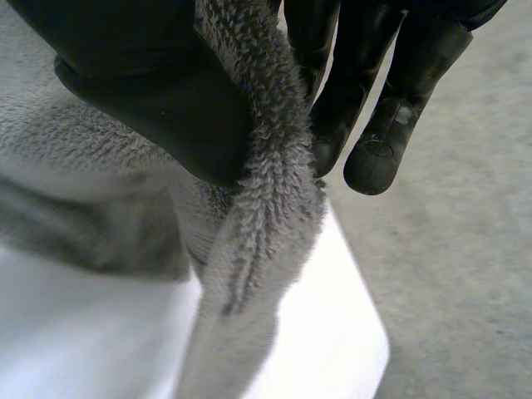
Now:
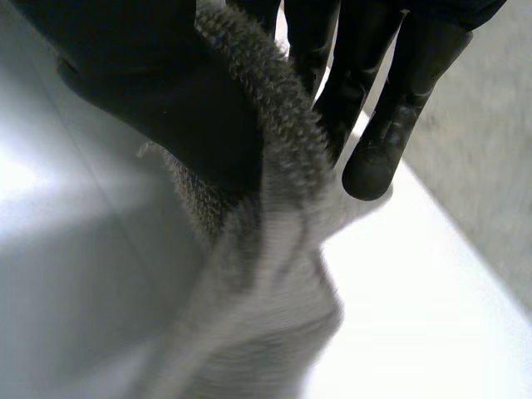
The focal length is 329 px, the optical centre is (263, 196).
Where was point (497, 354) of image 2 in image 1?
[330, 329]
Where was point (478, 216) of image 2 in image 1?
[359, 231]
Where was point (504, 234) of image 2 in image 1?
[373, 248]
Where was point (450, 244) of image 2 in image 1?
[329, 249]
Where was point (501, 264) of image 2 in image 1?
[367, 269]
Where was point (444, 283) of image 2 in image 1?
[308, 276]
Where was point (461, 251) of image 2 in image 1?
[337, 255]
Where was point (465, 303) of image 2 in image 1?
[319, 293]
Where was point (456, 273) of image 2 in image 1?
[323, 270]
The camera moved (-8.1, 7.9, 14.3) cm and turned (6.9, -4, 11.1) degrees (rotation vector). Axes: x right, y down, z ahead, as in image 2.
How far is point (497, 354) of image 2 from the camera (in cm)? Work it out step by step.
Same point in image 1: (330, 329)
Lens distortion: small
Corrected for the turn = (330, 329) rotated by (-6.9, 4, -11.1) degrees = (389, 361)
Shift in x = 389 − 497 = -108 px
Pixels from centre = 389 − 263 = 126 px
Depth = (focal length × move right − pixels from centre × move ahead) / shift = (329 × (-8.1) − 126 × 14.3) / (-108) = (-2664.9 − 1801.8) / (-108) = -4466.7 / (-108) = 41.4 cm
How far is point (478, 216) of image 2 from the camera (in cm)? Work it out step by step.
Same point in image 1: (359, 231)
Lens distortion: small
Corrected for the turn = (359, 231) rotated by (-6.9, 4, -11.1) degrees = (395, 250)
Shift in x = 395 − 478 = -83 px
Pixels from centre = 395 − 263 = 132 px
Depth = (focal length × move right − pixels from centre × move ahead) / shift = (329 × (-8.1) − 132 × 14.3) / (-83) = (-2664.9 − 1887.6) / (-83) = -4552.5 / (-83) = 54.8 cm
